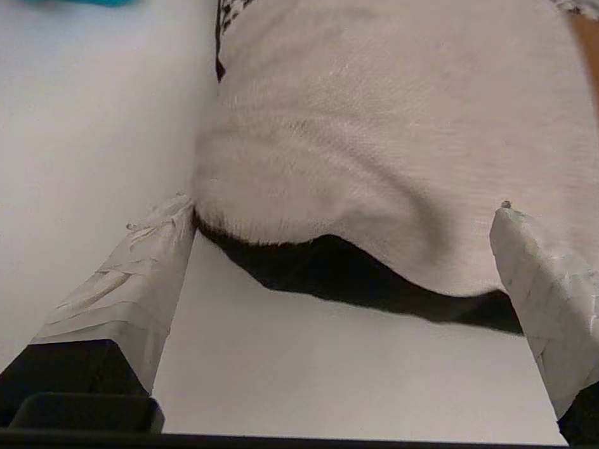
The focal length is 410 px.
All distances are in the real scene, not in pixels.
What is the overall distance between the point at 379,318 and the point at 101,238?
18.1cm

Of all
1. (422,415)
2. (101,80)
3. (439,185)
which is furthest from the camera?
(101,80)

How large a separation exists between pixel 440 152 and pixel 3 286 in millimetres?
236

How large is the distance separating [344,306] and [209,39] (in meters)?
0.277

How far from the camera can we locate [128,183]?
27.8 cm

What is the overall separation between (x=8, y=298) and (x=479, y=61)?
28.2 cm

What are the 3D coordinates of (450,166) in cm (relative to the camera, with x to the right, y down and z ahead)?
(6.8, -2.6, 18.7)

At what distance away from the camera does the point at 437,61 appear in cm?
21.3

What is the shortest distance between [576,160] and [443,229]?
10.5cm

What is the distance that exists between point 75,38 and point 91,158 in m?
0.128

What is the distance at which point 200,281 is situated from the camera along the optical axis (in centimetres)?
25.3

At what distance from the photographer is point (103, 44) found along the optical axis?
34.5 cm

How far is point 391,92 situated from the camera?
0.197m

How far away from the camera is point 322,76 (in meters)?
0.207

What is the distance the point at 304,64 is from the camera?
21.6cm

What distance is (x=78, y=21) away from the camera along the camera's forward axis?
1.152 feet

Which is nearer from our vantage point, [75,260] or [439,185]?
[439,185]

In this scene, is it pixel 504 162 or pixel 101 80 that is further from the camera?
pixel 101 80

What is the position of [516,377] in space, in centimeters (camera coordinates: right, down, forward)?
(14.4, 10.1, 26.9)

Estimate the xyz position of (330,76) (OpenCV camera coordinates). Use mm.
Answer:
(15, -74, 206)

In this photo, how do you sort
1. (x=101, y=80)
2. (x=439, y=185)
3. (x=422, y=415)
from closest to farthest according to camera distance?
(x=439, y=185) < (x=422, y=415) < (x=101, y=80)

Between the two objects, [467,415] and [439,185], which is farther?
[467,415]

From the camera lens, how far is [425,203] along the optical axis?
178 mm
